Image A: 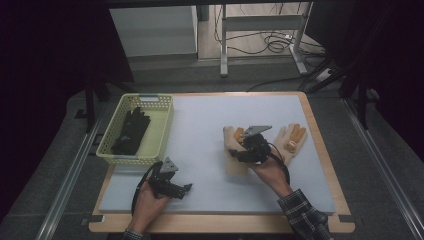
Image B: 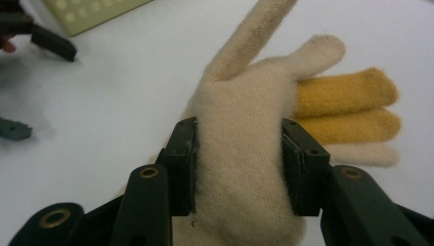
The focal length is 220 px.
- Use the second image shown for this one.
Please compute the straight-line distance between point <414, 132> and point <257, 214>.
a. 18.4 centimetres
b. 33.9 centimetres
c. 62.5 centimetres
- a. 18.4 centimetres
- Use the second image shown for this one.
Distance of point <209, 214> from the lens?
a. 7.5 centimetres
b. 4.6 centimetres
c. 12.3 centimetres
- a. 7.5 centimetres
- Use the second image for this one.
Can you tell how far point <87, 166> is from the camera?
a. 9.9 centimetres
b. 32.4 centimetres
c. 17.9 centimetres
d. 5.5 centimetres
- c. 17.9 centimetres
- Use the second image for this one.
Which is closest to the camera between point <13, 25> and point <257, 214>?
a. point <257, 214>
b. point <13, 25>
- a. point <257, 214>
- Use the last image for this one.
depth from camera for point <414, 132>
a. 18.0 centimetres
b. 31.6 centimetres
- a. 18.0 centimetres
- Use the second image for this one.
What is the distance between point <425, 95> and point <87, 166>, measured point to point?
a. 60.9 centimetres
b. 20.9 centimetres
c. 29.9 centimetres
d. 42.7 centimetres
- c. 29.9 centimetres
